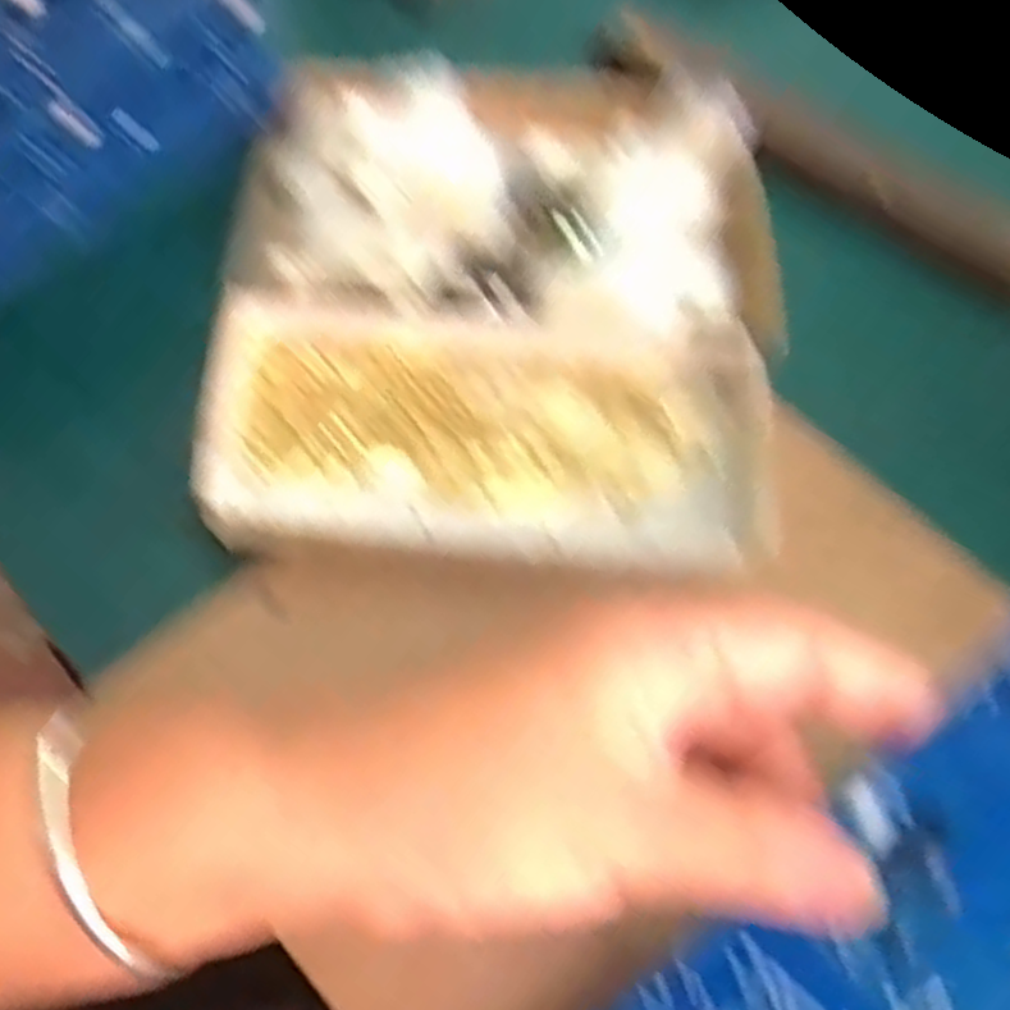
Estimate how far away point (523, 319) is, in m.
0.355
